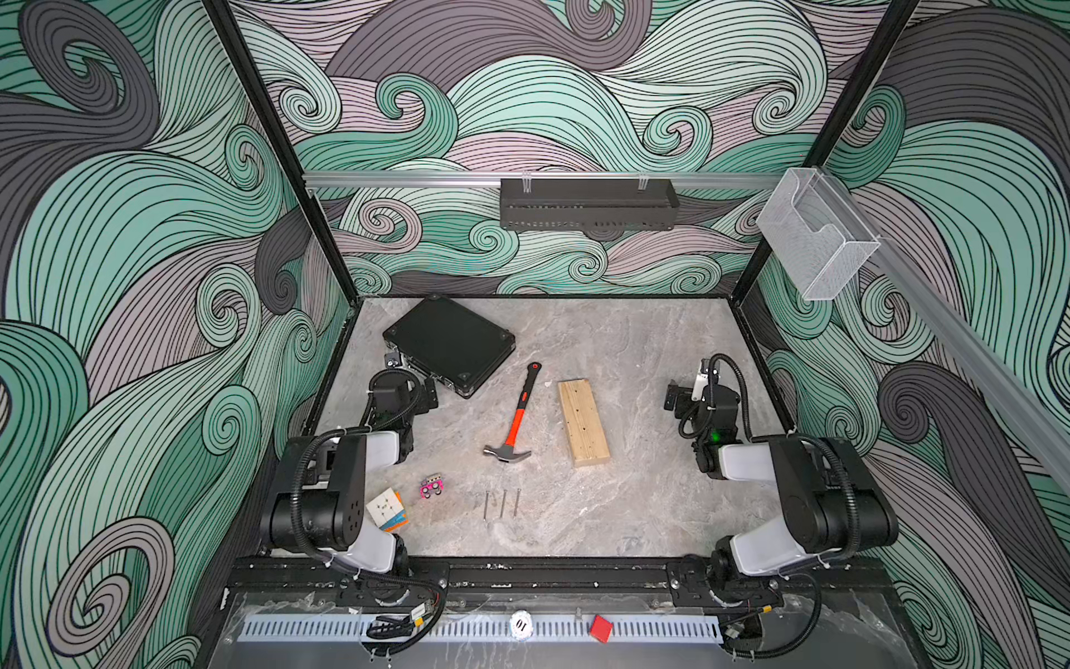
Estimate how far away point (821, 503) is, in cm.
45.5
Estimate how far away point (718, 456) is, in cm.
69.0
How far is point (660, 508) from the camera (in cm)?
84.1
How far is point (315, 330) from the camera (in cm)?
107.4
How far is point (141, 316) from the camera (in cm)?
59.1
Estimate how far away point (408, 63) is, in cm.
80.2
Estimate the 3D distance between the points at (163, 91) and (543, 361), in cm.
88.2
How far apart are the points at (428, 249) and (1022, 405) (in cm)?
116.7
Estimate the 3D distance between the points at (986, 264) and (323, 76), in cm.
118.6
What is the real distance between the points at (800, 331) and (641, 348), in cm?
38.3
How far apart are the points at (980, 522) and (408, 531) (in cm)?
95.2
